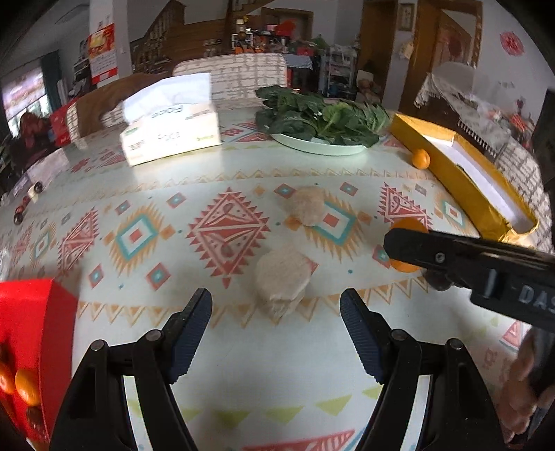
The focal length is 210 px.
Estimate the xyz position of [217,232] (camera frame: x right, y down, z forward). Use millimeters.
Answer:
(-50, 6, 175)

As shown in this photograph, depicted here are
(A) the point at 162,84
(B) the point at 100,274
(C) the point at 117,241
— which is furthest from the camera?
(A) the point at 162,84

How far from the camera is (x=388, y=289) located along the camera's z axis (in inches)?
5.64

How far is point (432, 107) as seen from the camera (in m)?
1.116

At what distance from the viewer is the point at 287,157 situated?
262mm

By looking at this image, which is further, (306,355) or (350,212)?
(350,212)

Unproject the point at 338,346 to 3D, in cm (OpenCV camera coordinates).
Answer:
(3.9, 7.6, 11.6)

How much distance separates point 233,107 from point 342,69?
11.889 ft

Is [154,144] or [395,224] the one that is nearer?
[395,224]

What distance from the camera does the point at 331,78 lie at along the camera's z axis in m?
2.988

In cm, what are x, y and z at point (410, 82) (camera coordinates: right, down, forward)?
(155.3, -169.0, 172.4)

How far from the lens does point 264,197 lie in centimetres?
20.7

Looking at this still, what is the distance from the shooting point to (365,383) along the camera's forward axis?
9.8 centimetres

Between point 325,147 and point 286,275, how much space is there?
193mm

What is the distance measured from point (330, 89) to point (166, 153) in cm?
376.2

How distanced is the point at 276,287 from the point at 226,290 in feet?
0.152

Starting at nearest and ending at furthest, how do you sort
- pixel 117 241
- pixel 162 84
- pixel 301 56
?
pixel 117 241 < pixel 162 84 < pixel 301 56

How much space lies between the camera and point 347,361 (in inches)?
4.29

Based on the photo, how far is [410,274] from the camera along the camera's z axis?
0.152 meters

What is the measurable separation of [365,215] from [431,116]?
66.74 inches

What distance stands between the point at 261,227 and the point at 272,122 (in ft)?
0.538

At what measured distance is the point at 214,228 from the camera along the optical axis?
0.585ft

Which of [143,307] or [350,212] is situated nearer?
[143,307]
